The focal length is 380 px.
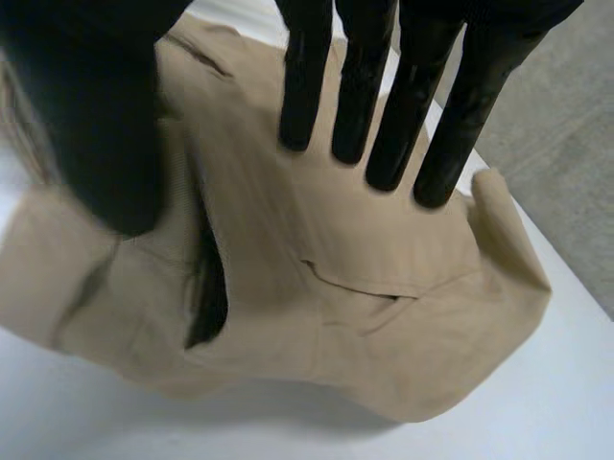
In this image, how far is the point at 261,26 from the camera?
451mm

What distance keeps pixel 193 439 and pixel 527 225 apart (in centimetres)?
56.7

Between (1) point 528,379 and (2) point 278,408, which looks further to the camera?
(1) point 528,379

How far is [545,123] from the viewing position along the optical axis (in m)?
0.59

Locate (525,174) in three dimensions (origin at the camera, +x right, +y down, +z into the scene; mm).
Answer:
(362, -85, 613)

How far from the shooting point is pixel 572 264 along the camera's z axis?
22.56 inches

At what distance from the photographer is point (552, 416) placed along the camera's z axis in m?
0.34

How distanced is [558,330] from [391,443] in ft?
0.91

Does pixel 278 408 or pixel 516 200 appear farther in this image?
pixel 516 200

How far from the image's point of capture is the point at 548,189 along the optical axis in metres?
0.59

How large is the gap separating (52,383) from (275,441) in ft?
0.44

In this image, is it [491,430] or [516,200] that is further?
[516,200]

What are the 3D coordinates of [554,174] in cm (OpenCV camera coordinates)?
(39.1, -8.1, 58.3)

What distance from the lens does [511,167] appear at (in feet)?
2.06

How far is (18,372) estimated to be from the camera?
0.670ft

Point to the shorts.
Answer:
(317, 241)

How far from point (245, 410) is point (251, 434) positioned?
0.57 inches

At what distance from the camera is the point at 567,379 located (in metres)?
0.37
